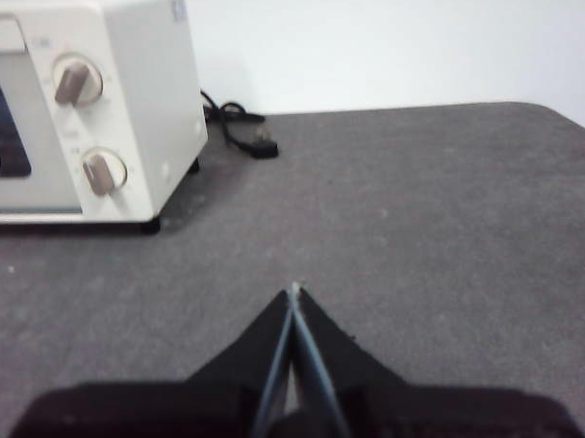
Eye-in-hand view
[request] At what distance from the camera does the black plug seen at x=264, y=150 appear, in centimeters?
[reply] 57.6 cm
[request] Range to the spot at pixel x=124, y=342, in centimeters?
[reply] 30.1 cm
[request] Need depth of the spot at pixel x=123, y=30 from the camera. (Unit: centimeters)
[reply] 33.1 cm
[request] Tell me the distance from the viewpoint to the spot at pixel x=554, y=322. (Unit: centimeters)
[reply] 30.0 cm
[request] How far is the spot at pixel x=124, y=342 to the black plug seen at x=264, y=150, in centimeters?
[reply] 33.6 cm
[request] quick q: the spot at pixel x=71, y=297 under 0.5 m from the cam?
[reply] yes
